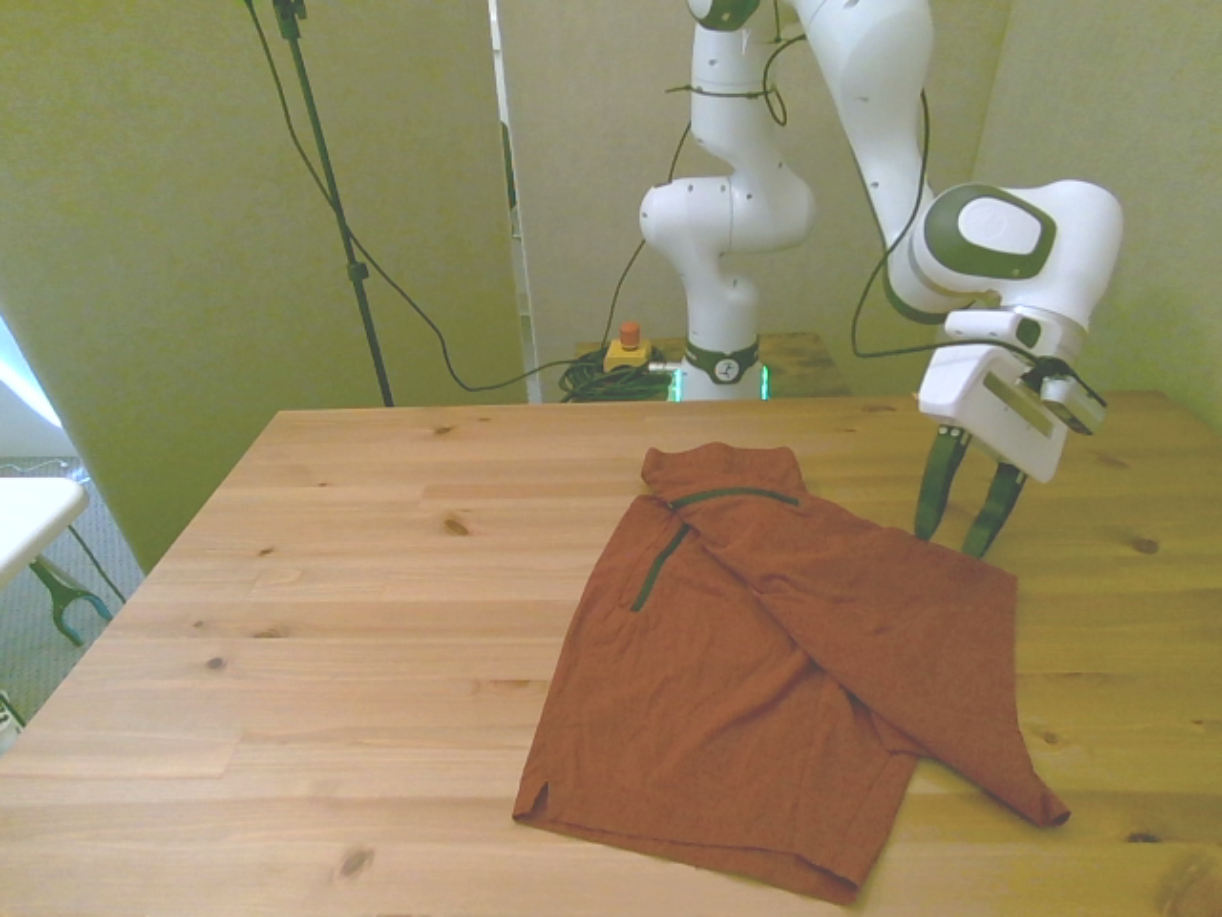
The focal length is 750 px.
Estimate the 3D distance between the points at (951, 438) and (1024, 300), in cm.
14.1
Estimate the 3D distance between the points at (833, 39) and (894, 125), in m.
0.112
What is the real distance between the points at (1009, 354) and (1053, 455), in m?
0.146
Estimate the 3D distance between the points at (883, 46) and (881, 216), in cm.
16.6
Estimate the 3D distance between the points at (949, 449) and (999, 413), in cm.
5.9
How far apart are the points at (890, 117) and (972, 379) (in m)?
0.310
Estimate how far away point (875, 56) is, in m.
0.700
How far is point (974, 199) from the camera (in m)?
0.656
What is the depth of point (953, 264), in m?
0.664
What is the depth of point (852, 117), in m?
0.761
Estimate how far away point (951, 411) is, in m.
0.626
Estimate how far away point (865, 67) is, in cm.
70.9
